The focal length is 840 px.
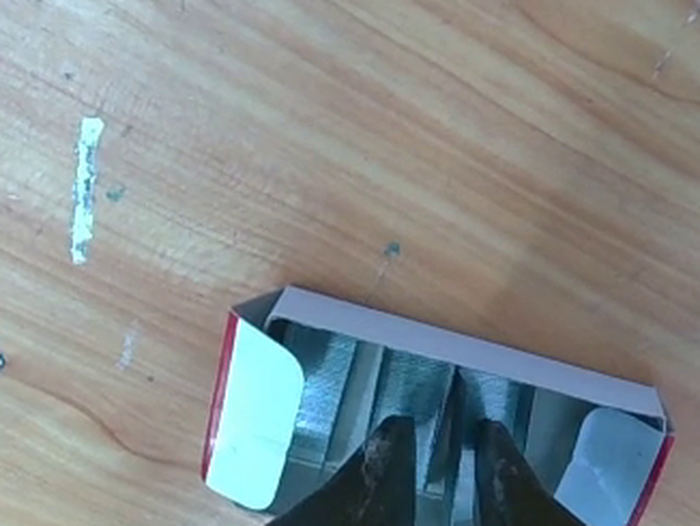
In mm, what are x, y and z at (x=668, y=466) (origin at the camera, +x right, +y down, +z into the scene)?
(60, 38, 149)

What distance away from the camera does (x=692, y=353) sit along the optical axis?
13.8 cm

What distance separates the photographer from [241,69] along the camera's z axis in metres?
0.132

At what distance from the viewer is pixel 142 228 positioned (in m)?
0.147

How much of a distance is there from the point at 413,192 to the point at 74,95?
0.054m

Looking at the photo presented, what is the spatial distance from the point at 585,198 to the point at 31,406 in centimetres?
11.1

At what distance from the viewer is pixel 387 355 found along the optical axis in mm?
142

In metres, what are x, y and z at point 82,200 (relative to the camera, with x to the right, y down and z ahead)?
(-0.043, -0.010, 0.147)

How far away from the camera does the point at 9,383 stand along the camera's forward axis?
0.543 feet

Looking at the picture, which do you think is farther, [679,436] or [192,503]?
[192,503]

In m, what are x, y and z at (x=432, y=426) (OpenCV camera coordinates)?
(0.015, 0.029, 0.148)

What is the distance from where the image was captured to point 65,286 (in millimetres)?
154

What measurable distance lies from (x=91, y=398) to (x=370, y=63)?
3.28 inches

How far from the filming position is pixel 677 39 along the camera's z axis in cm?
11.8

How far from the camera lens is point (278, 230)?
142 mm

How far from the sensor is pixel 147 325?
155 mm

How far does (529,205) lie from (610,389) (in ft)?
0.118

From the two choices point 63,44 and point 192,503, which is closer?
point 63,44

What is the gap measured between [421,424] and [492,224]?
39mm

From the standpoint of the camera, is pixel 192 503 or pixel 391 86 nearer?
pixel 391 86

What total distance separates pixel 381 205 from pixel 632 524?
0.238 feet
